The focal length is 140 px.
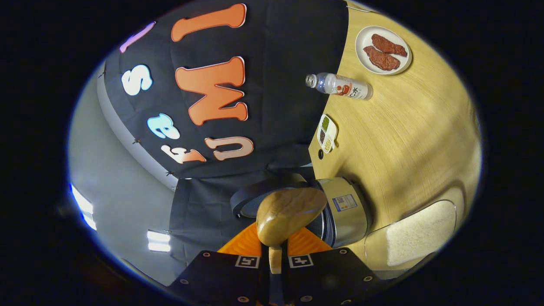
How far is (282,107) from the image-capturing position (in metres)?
0.653

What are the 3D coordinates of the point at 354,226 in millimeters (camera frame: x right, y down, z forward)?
(212, 213, 264)

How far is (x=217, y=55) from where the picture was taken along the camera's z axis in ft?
1.261

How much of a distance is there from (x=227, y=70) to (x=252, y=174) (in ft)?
3.196

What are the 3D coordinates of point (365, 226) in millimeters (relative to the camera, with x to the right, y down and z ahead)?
(252, 223, 263)

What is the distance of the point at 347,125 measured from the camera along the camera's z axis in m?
0.479

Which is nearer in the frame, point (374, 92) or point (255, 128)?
point (374, 92)

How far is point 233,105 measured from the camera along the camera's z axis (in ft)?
2.016

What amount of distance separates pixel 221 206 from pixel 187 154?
54.8cm

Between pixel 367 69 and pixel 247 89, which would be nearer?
pixel 367 69

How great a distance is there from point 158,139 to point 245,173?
811mm

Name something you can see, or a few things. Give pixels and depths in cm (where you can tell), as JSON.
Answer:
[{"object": "small sauce dish", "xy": [327, 132], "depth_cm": 63.2}, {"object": "cooker", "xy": [344, 211], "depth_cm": 29.3}, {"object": "spoon", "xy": [291, 215], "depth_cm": 8.0}, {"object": "wooden table", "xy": [406, 126]}, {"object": "bottle", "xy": [341, 87], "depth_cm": 28.2}]

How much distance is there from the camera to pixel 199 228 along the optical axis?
90.3cm

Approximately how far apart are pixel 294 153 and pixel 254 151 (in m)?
0.310

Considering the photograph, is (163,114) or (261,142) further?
(261,142)

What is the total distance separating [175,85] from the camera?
45.4 centimetres

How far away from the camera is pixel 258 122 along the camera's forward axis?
0.727 m

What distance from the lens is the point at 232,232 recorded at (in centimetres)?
87.2
